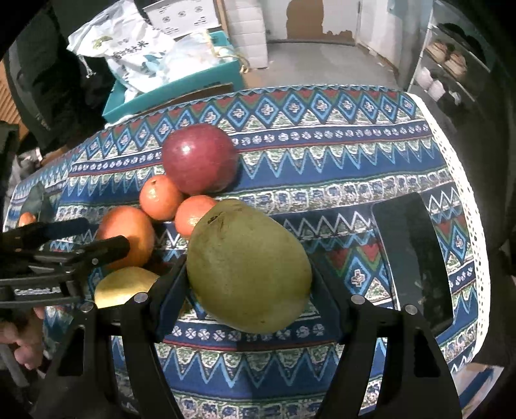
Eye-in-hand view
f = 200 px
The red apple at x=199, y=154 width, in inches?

approx. 2.6 inches

